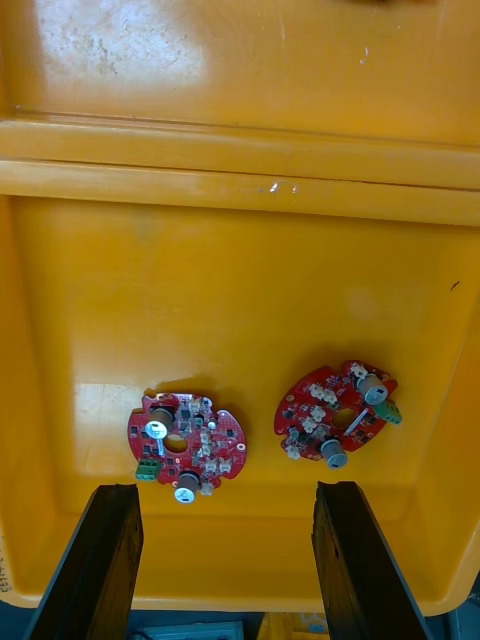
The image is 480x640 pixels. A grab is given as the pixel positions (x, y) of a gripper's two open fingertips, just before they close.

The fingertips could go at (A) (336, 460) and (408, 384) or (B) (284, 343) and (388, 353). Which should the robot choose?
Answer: A

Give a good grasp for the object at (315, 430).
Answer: [[365, 339], [383, 428]]

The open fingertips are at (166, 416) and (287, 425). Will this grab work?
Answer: No

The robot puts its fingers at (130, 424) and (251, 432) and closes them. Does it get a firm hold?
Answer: Yes

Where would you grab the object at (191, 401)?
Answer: [[133, 433], [252, 438]]

